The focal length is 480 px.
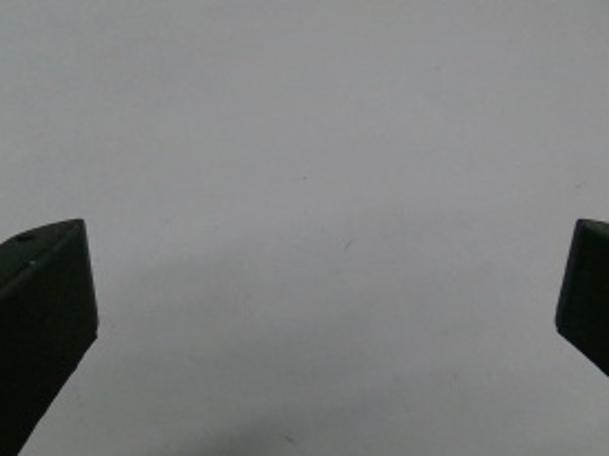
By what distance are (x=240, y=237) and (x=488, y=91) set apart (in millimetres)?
132

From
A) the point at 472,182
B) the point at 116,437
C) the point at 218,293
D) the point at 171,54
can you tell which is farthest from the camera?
the point at 171,54

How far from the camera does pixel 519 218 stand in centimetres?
17.7

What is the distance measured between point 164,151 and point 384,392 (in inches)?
4.52

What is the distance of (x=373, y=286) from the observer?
6.17 inches

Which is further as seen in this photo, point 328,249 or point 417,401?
point 328,249

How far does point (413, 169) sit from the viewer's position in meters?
0.185

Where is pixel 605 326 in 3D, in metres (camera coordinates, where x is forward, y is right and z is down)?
(0.087, 0.054, 0.018)

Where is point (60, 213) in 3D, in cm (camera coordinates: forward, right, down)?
(16.1, -8.3, -0.5)

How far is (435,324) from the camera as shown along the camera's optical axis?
15.1 cm

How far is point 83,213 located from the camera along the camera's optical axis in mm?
162

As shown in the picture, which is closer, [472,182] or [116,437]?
[116,437]

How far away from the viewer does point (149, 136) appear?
0.183 metres

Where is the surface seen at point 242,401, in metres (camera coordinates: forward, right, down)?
(0.134, -0.017, 0.049)

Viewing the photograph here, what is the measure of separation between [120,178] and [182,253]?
0.040 m

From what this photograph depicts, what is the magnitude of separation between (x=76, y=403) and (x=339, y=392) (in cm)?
7.3

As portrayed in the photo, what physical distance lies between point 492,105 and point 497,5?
7.7 centimetres

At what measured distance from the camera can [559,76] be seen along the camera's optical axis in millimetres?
224

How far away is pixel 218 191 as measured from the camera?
17.2 centimetres

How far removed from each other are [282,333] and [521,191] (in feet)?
0.353

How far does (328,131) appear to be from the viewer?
0.193m

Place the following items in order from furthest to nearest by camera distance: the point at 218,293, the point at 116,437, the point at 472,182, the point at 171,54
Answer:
the point at 171,54, the point at 472,182, the point at 218,293, the point at 116,437

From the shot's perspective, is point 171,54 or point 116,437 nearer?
point 116,437
